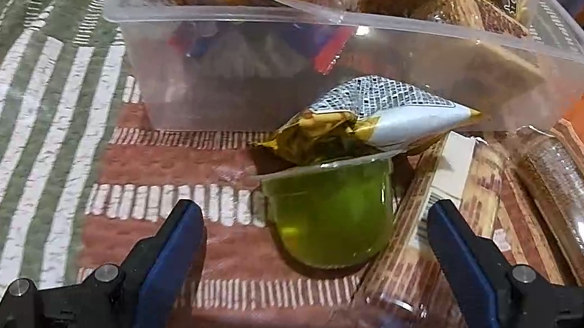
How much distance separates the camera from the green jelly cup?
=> 4.3 inches.
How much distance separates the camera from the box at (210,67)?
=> 4.9 inches.
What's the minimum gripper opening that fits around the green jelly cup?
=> 1.7 inches.
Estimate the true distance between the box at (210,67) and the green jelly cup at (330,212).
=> 2.7 inches.
